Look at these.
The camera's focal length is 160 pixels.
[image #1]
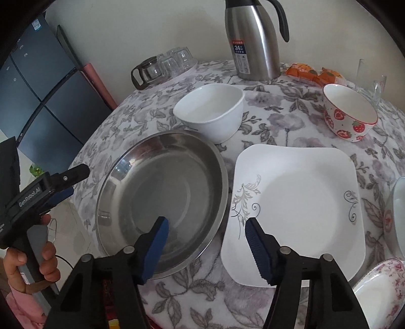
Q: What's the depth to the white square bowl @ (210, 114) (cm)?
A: 30.1 cm
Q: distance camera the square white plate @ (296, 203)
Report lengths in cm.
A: 16.6 cm
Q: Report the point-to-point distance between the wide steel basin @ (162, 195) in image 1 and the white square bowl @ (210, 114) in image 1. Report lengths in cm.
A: 18.7 cm
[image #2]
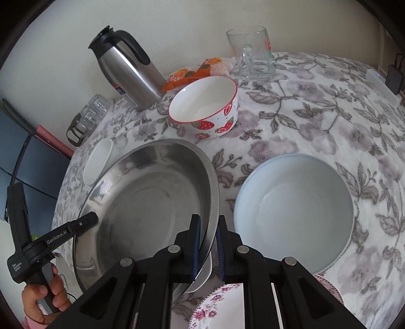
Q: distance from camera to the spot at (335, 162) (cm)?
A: 15.4 cm
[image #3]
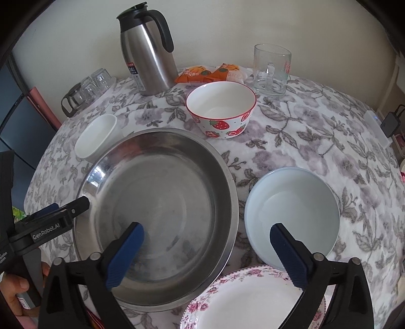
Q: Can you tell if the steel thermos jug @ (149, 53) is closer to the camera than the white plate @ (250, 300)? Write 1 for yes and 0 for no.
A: 0
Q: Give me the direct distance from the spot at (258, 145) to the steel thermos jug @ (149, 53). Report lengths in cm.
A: 33.9 cm
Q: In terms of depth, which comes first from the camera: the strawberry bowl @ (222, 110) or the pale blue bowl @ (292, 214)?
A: The pale blue bowl
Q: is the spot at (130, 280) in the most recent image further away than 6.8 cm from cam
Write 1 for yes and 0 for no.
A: 1
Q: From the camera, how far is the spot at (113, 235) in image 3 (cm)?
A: 18.2 cm
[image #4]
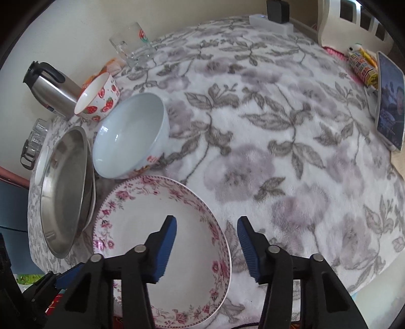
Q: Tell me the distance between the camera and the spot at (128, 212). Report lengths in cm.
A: 18.1 cm
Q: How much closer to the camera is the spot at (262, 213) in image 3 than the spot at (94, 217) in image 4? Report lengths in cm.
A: 2.7 cm
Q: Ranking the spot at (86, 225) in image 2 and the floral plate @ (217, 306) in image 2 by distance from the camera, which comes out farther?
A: The spot at (86, 225) in image 2
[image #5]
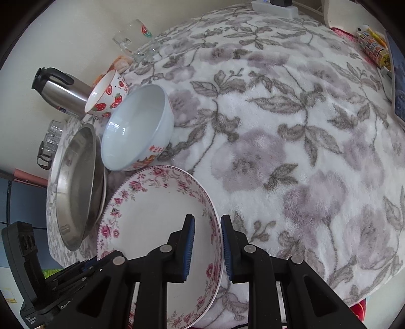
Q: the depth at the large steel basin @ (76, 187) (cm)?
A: 24.9 cm
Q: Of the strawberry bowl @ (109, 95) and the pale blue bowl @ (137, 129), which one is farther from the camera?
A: The strawberry bowl
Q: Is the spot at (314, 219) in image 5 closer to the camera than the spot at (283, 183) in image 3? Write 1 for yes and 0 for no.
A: 1
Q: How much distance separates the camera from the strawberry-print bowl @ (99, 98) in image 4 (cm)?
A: 21.2 cm
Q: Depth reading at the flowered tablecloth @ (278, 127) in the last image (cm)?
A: 14.2 cm
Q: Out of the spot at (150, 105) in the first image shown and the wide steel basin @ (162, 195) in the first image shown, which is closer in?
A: The wide steel basin @ (162, 195) in the first image shown
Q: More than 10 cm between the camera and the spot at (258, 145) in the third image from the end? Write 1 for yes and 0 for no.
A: 1
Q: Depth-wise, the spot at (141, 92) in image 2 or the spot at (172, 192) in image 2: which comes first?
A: The spot at (172, 192) in image 2
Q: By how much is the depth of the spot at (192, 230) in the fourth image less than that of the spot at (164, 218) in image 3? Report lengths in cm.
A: 2.5 cm
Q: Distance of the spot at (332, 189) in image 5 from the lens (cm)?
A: 11.0 cm
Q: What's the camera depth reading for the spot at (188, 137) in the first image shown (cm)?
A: 24.2 cm
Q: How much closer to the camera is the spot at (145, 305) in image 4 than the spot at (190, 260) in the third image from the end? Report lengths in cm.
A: 11.7 cm
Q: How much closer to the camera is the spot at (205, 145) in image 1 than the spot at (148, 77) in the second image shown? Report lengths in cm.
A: 10.8 cm
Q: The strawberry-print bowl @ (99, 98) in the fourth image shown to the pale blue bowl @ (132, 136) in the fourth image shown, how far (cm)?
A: 13.4 cm
